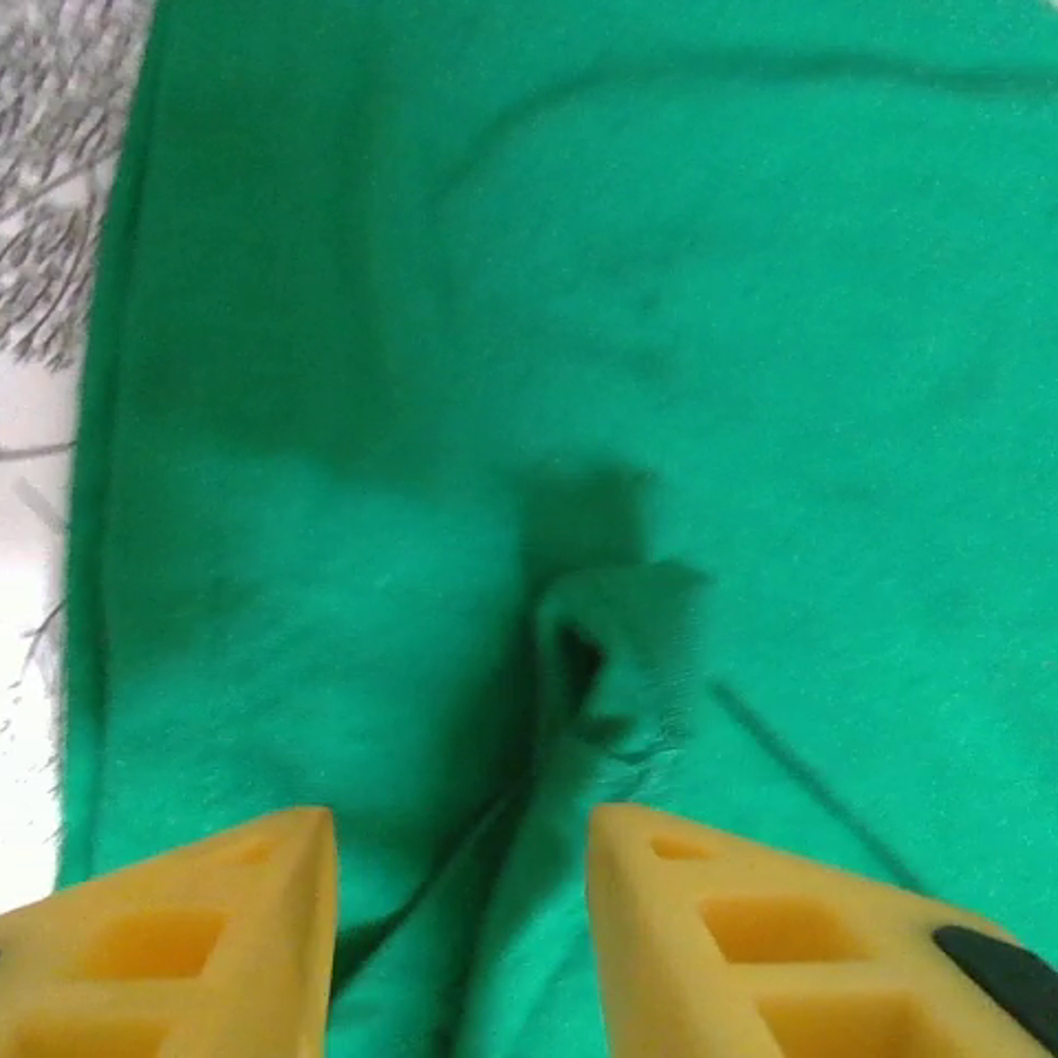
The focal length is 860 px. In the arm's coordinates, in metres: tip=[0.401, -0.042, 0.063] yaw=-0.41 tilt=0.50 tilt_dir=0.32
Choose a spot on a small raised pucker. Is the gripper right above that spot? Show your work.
Small raised pucker: at (616, 640)
Spot straight below the gripper: (355, 718)
Error right in the image ≈ 0.028 m
Error up in the image ≈ 0.016 m
Image right, in the arm's axes = (cos(yaw), sin(yaw)) = (cos(-0.41), sin(-0.41)) = (0.917, -0.399)
Image up, in the arm's axes = (-sin(yaw), cos(yaw)) = (0.399, 0.917)
Move = error right * image right + error up * image up = 0.028 * (0.917, -0.399) + 0.016 * (0.399, 0.917) = (0.032, 0.003) m
Target = tip + move = (0.401, -0.042) + (0.032, 0.003) = (0.433, -0.039) m
Distance to move = sqrt(0.032^2 + 0.003^2) = 0.032 m
Lined up (within 0.02 m)? 0.032 >= 0.02, so no
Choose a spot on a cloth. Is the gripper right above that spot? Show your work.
Cloth: at (616, 331)
Spot straight below the gripper: (355, 718)
Error right in the image ≈ 0.046 m
Error up in the image ≈ 0.059 m
Image right, in the arm's axes = (cos(yaw), sin(yaw)) = (cos(-0.41), sin(-0.41)) = (0.917, -0.399)
Image up, in the arm's axes = (-sin(yaw), cos(yaw)) = (0.399, 0.917)
Move = error right * image right + error up * image up = 0.046 * (0.917, -0.399) + 0.059 * (0.399, 0.917) = (0.066, 0.036) m
Target = tip + move = (0.401, -0.042) + (0.066, 0.036) = (0.467, -0.006) m
Distance to move = sqrt(0.066^2 + 0.036^2) = 0.075 m
Lined up (within 0.02 m)? 0.075 >= 0.02, so no
